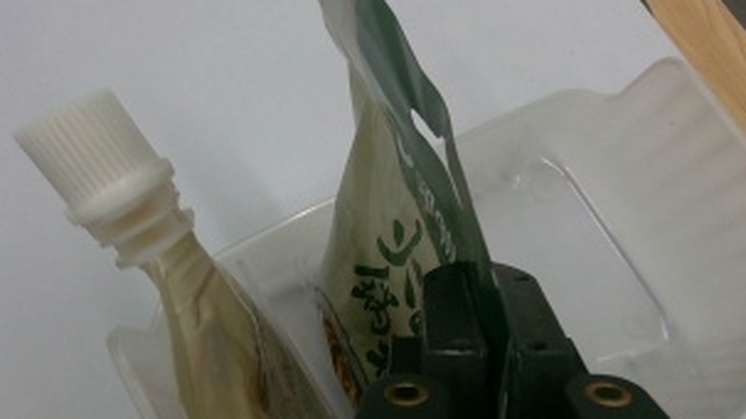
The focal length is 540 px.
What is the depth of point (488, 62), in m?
0.309
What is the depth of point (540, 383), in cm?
7.7
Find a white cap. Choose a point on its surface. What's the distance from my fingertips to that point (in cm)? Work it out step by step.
Where the fingertips would meet: pixel (469, 314), depth ≈ 11.2 cm
White cap: pixel (84, 144), depth ≈ 8.6 cm
Ahead = object depth - fingertip depth = 8.6 - 11.2 = -2.6 cm
Right of the fingertips ≈ -6.4 cm
Down from the fingertips ≈ -2.9 cm
Straight-line distance = √(ahead² + right² + down²) = √((-2.6)² + (-6.4)² + (-2.9)²) = 7.5 cm
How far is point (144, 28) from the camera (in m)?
0.273
